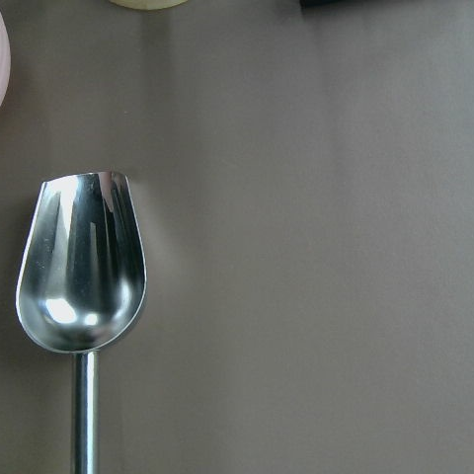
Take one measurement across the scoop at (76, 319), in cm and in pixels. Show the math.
Real size: about 8.3 cm
Edge pixels: (16, 306), (126, 330)
Size in the image = sqrt((126 - 16)^2 + (330 - 306)^2) = 113 px
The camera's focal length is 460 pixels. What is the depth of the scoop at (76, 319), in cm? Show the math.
Distance = focal length * real size / size in the image = 460 * 8.3 / 113 = 33.8 cm
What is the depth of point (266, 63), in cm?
39.5
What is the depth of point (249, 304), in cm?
37.5
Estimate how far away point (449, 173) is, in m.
0.381
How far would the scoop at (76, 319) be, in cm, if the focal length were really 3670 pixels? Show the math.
Distance = focal length * real size / size in the image = 3670 * 8.3 / 113 = 269.6 cm
